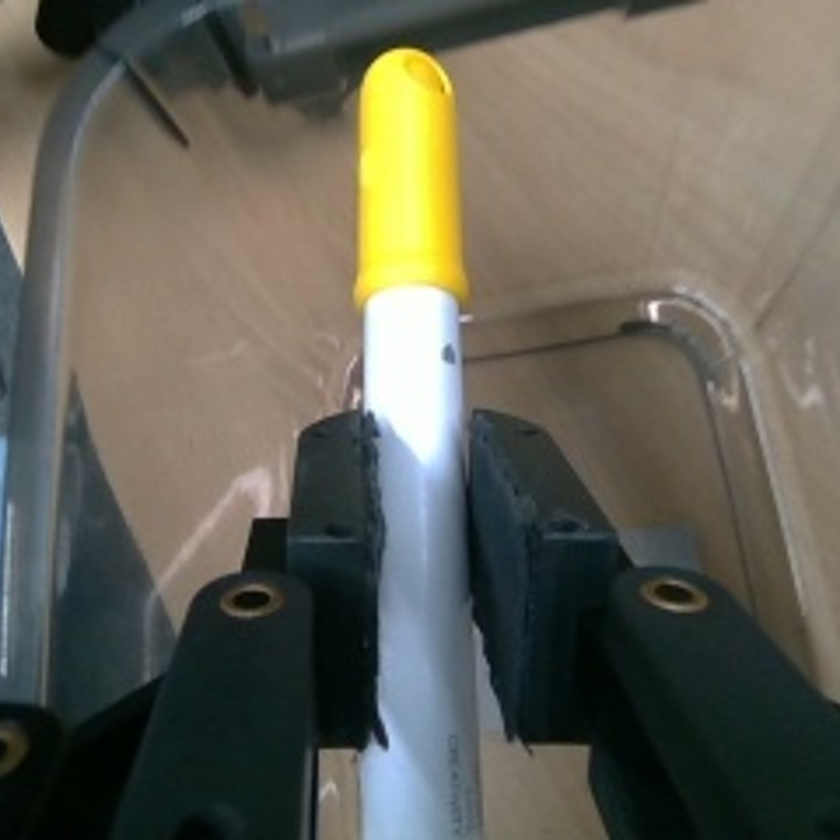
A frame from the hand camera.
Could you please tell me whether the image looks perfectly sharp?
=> No, the image looks somewhat soft and low in resolution.
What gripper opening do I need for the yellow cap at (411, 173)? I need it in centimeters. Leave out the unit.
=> 1.5
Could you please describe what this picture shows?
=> A black two-jaw gripper is positioned around a white rod with a yellow end, above a clear plastic container on a wood-toned surface.
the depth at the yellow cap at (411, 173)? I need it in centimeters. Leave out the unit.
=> 10.2
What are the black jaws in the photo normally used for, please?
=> Gripping and holding objects
